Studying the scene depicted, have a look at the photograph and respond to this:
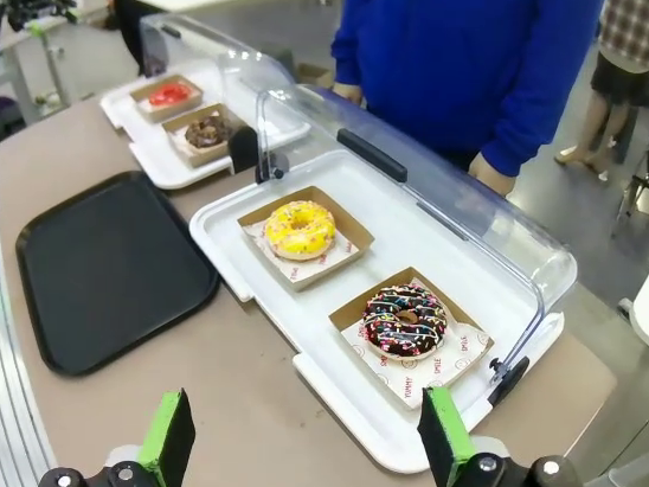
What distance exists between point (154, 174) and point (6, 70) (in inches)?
46.41

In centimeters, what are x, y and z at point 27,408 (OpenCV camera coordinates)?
(-40.3, 21.6, 44.9)

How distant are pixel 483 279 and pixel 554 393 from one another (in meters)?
0.181

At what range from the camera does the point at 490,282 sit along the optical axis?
53.6 centimetres

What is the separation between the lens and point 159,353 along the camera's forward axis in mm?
468

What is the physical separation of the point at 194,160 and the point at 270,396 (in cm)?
43.2

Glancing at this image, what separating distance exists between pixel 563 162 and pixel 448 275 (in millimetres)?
2311

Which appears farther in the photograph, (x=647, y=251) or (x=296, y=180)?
(x=647, y=251)

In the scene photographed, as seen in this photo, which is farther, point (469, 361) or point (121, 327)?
point (121, 327)

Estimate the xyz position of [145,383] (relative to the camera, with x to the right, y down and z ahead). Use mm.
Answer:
(-205, 157, 440)

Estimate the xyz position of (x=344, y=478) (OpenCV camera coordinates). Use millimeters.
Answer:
(18, 227, 373)

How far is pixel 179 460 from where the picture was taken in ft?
0.371

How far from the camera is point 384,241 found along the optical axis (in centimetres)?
59.2

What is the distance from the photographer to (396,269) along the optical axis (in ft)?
1.820

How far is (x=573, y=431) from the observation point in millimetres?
392

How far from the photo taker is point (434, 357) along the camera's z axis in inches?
17.40

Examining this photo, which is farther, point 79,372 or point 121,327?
point 121,327

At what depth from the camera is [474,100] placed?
656 millimetres

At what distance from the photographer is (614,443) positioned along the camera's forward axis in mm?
1115

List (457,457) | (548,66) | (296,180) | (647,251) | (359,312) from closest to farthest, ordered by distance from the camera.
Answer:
(457,457) → (359,312) → (548,66) → (296,180) → (647,251)

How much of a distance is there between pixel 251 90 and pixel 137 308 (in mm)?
339

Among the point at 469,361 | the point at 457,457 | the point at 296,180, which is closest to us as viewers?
the point at 457,457

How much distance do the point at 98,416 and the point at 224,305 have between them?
0.207 meters
